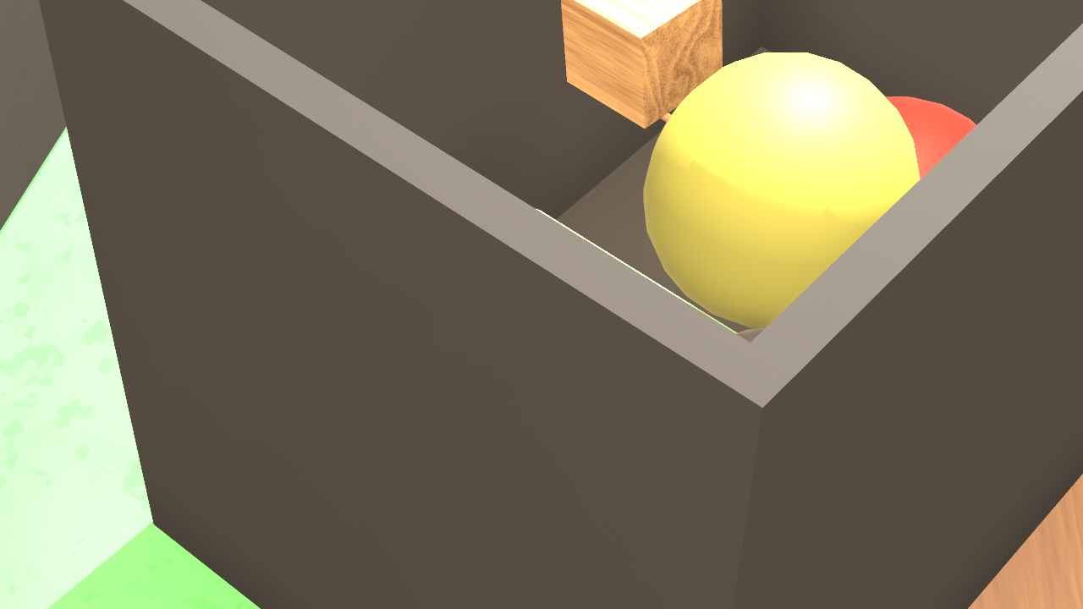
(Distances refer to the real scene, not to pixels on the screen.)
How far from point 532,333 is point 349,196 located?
5.0 cm

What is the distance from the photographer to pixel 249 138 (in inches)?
17.24

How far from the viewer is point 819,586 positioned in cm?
46.0

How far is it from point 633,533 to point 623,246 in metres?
0.273

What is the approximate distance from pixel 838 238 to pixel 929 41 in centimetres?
18.9

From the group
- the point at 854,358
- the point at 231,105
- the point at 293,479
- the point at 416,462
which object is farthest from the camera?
the point at 293,479

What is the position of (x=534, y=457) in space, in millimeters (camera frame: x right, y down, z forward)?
(-2, 32, 436)

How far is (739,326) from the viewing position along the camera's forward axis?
0.668 meters

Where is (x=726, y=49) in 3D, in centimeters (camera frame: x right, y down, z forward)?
(6.6, -9.1, 73.6)

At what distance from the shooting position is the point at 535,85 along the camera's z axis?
641mm

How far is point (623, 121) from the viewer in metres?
0.701

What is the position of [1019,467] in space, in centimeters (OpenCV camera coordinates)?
(12.9, 4.4, 56.0)

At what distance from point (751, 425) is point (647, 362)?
24 mm

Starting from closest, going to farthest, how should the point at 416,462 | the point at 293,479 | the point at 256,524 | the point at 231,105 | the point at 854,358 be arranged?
the point at 854,358, the point at 231,105, the point at 416,462, the point at 293,479, the point at 256,524

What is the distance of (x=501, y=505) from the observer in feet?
1.505

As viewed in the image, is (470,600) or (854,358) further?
(470,600)

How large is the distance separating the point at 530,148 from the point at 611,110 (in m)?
0.043

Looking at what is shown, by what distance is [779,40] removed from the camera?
75.0cm

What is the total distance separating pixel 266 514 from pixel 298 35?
5.01 inches

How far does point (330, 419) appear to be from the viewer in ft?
1.615

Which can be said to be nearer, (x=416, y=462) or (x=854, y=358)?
(x=854, y=358)

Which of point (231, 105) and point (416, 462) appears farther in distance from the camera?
point (416, 462)

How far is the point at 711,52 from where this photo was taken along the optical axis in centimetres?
56.7
